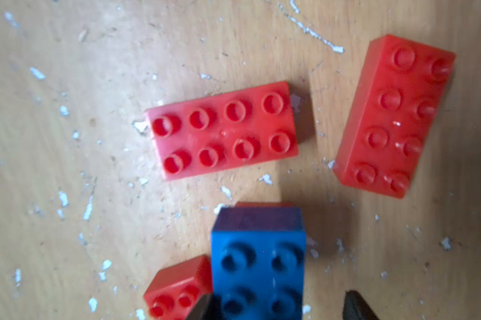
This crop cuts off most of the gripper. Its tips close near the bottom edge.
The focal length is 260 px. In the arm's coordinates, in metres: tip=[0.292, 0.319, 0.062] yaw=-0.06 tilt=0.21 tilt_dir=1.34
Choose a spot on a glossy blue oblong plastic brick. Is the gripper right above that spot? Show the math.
Glossy blue oblong plastic brick: at (258, 262)
Going straight down, the gripper lands at: (274, 307)
Offset right in the image ~ -0.005 m
Offset up in the image ~ 0.020 m
Image right, in the arm's axes = (cos(yaw), sin(yaw)) = (cos(-0.06), sin(-0.06)) = (0.998, -0.060)
Image up, in the arm's axes = (-sin(yaw), cos(yaw)) = (0.060, 0.998)
Move = offset right * image right + offset up * image up = -0.005 * (0.998, -0.060) + 0.020 * (0.060, 0.998) = (-0.004, 0.020) m
Goal = tip + move = (0.292, 0.319) + (-0.004, 0.020) = (0.288, 0.339) m
Distance to move = sqrt((-0.004)**2 + 0.020**2) = 0.02040 m
Lined up (within 0.02 m)? 0.02040 >= 0.02, so no
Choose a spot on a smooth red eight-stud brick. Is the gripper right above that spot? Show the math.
Smooth red eight-stud brick: at (224, 130)
Going straight down, the gripper lands at: (274, 307)
Offset right in the image ~ -0.020 m
Offset up in the image ~ 0.055 m
Image right, in the arm's axes = (cos(yaw), sin(yaw)) = (cos(-0.06), sin(-0.06)) = (0.998, -0.060)
Image up, in the arm's axes = (-sin(yaw), cos(yaw)) = (0.060, 0.998)
Move = offset right * image right + offset up * image up = -0.020 * (0.998, -0.060) + 0.055 * (0.060, 0.998) = (-0.017, 0.056) m
Goal = tip + move = (0.292, 0.319) + (-0.017, 0.056) = (0.275, 0.375) m
Distance to move = sqrt((-0.017)**2 + 0.056**2) = 0.059 m
Lined up (within 0.02 m)? 0.059 >= 0.02, so no
